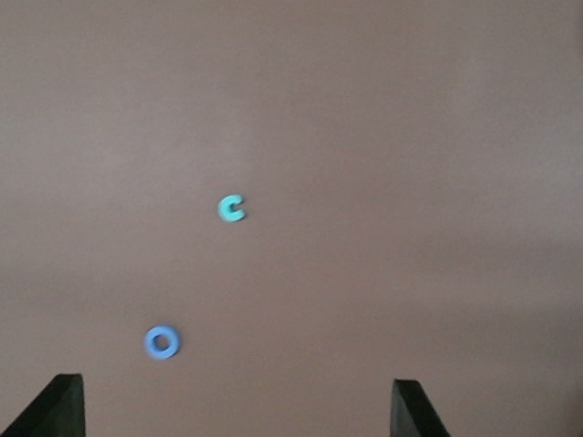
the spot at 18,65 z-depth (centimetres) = 51.4
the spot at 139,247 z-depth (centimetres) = 51.4
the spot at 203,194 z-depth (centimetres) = 50.7
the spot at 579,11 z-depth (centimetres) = 47.4
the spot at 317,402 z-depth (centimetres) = 50.9
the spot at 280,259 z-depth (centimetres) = 50.5
